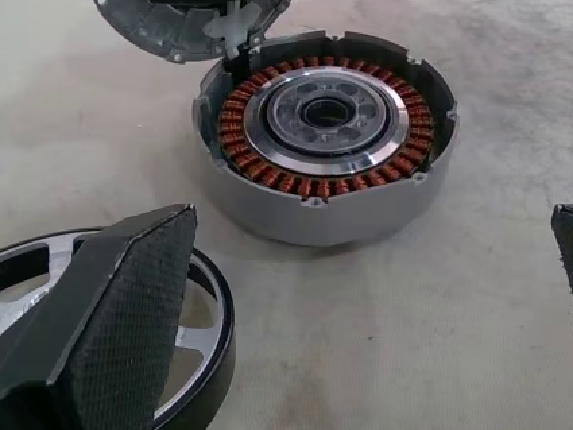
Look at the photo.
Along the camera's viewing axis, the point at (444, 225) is 18.6 centimetres out.
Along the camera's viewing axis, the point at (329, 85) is 19.6 centimetres out.
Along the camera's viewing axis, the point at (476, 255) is 17.9 centimetres out.
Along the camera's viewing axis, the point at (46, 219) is 18.7 centimetres out.
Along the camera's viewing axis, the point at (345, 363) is 15.7 centimetres out.
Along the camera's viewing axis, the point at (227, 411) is 14.9 centimetres out.
